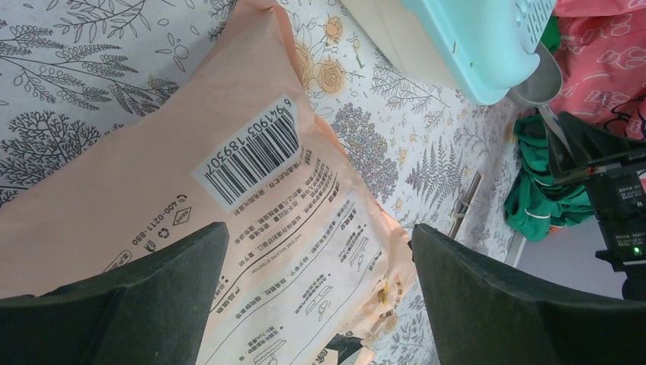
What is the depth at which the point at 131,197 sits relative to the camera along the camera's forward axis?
0.506 feet

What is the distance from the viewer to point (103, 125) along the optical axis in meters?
0.18

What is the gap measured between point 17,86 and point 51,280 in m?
0.09

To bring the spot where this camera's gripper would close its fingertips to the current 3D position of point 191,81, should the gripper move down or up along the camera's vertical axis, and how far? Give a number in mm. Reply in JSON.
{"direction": "up", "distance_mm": 75}

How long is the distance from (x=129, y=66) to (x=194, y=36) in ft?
0.14

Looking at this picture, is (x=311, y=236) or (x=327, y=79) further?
(x=327, y=79)

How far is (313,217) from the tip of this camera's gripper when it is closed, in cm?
5.2

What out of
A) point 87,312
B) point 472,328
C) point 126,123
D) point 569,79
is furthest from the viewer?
point 569,79

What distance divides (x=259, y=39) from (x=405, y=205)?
0.28 metres

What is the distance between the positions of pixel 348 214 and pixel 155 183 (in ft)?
0.40

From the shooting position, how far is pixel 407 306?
0.47 m

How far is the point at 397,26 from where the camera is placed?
0.802 ft

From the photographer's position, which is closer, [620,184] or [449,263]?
[449,263]

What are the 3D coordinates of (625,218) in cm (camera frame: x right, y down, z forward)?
(38.9, 4.2, 41.9)

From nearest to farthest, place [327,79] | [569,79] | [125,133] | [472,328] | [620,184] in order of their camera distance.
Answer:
[472,328], [125,133], [327,79], [620,184], [569,79]

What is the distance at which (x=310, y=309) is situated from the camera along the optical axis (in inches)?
8.47

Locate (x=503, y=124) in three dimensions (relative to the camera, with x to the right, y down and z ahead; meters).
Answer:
(0.313, -0.109, 0.571)

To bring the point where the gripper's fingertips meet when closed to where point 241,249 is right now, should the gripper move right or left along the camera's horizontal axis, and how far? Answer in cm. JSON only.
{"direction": "left", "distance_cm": 4.5}

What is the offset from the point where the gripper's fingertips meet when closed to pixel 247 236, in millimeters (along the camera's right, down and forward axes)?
(-42, 10, 38)

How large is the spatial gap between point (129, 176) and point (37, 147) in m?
0.05

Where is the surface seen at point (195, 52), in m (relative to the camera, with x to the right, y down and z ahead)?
(-0.081, -0.084, 0.203)

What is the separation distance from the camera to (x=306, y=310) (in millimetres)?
213

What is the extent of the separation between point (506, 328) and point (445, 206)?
43.1cm

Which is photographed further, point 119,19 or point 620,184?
point 620,184

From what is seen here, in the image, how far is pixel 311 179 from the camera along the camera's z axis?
195 mm

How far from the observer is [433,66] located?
0.876 feet

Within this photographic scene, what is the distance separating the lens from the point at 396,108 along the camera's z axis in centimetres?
35.4
